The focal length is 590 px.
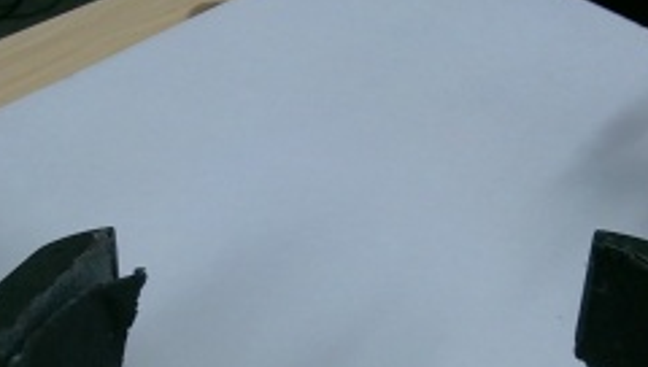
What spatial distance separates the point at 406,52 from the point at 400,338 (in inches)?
10.02

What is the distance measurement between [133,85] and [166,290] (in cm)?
17.6

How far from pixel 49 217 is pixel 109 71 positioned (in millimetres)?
137

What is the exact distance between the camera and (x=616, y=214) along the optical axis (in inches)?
14.67

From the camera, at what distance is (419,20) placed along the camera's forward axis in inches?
19.98

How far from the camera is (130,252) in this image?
316 mm

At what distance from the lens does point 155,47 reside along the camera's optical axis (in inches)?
17.58

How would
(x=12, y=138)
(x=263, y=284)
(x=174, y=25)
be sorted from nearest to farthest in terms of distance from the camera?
(x=263, y=284), (x=12, y=138), (x=174, y=25)

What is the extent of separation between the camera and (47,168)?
353mm

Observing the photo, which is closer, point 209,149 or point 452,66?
point 209,149

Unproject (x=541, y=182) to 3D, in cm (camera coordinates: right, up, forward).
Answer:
(14.0, 0.0, 38.6)

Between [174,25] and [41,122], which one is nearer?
[41,122]

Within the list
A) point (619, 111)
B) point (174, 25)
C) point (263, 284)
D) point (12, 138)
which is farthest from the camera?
point (174, 25)

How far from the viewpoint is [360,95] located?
0.43 meters

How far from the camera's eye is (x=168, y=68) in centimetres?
42.9

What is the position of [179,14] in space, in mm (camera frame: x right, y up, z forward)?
(-128, 148, 523)

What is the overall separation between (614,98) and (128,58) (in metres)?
0.37

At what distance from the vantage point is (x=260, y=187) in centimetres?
35.8

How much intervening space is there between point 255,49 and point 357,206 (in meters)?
0.17

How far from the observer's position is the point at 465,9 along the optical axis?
527 mm

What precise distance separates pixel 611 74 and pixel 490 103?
4.57 inches

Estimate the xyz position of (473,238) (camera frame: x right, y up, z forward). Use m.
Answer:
(0.088, -0.033, 0.348)
